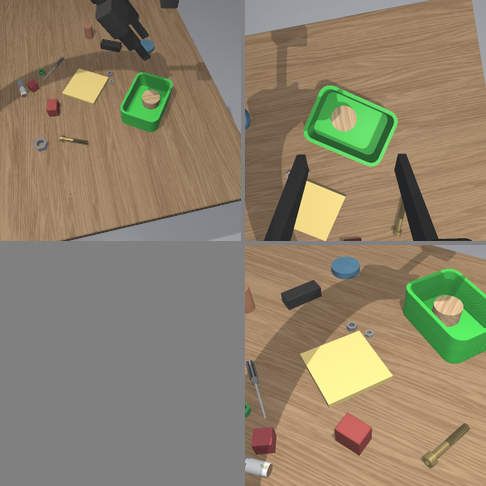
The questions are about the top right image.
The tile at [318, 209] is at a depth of 343 mm.
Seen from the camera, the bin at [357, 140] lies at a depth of 346 mm.
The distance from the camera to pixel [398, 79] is 347 mm.
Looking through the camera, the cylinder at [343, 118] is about 313 mm away.
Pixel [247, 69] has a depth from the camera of 318 mm.
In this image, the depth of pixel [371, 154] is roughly 344 mm.
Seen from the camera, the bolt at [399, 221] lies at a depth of 356 mm.
